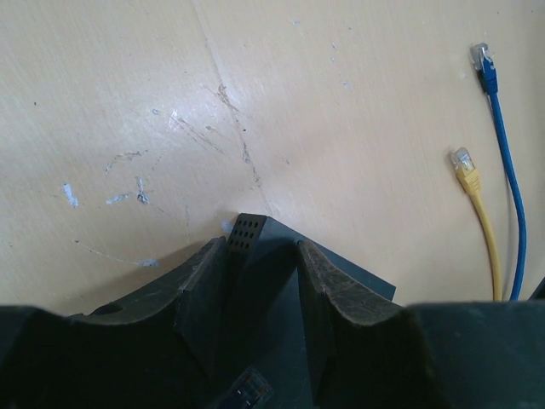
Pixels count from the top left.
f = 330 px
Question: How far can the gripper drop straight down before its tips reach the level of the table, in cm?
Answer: 1.6 cm

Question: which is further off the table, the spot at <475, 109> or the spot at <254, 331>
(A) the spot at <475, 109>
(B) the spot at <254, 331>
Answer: B

